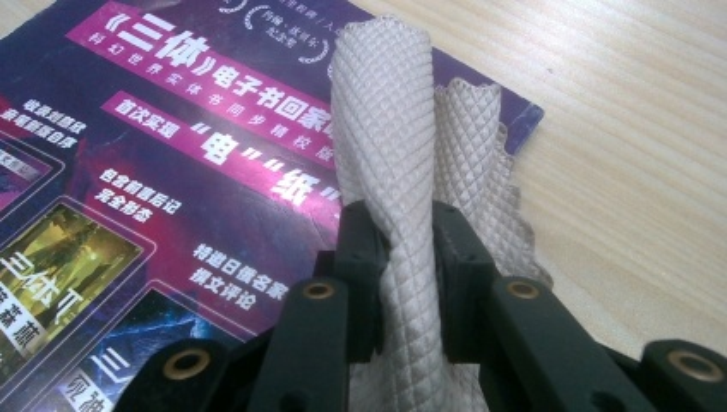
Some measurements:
* **distance camera to point [347, 107] (centimeters):** 9
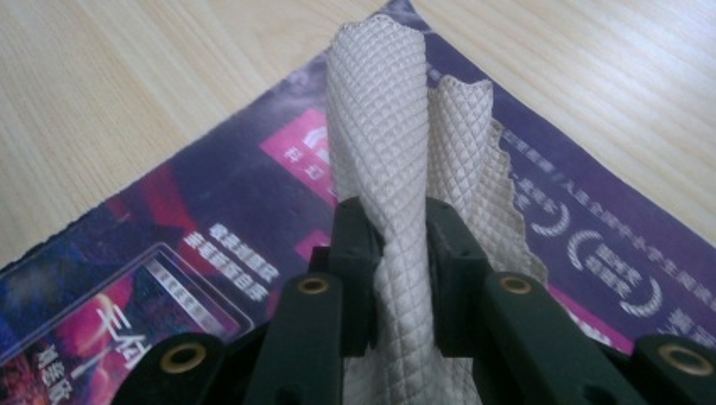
* **distance camera to point [271, 233] (centimeters):** 12
